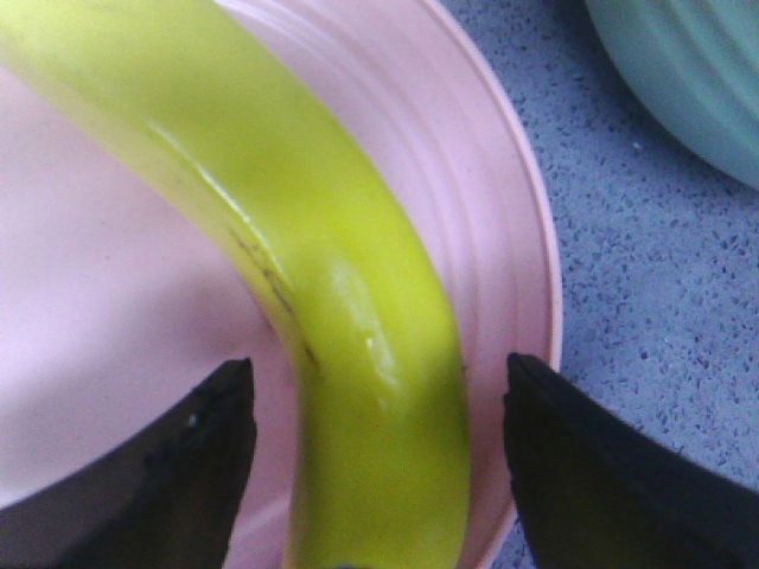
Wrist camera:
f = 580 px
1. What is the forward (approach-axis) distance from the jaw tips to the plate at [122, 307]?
Close to 0.029 metres.
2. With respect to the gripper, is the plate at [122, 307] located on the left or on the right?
Easy: left.
